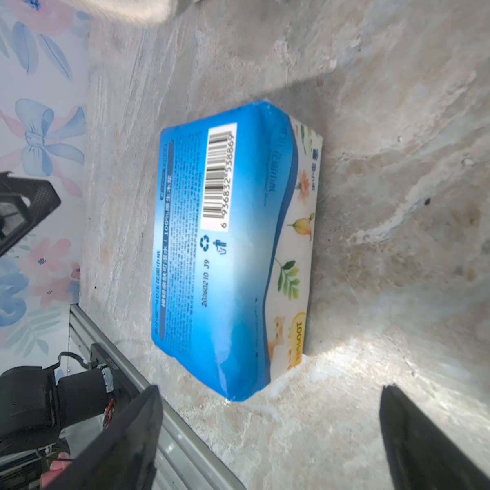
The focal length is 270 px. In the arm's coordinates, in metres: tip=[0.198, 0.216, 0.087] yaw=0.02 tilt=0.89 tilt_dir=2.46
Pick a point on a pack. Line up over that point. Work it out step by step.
Pack: pixel (224, 255)
Going straight down, the gripper lands at: (374, 350)
Error right in the image ≈ -0.049 m
Error up in the image ≈ 0.049 m
Image right, in the arm's axes = (cos(yaw), sin(yaw)) = (cos(0.02), sin(0.02)) = (1.000, 0.020)
Image up, in the arm's axes = (-sin(yaw), cos(yaw)) = (-0.020, 1.000)
Move = error right × image right + error up × image up = -0.049 × (1.000, 0.020) + 0.049 × (-0.020, 1.000) = (-0.050, 0.048) m
New position = tip + move = (0.198, 0.216) + (-0.050, 0.048) = (0.148, 0.264) m
Distance to move = √((-0.050)² + 0.048²) = 0.069 m
Lined up to begin with (within 0.02 m)? 0.069 ≥ 0.02, so no
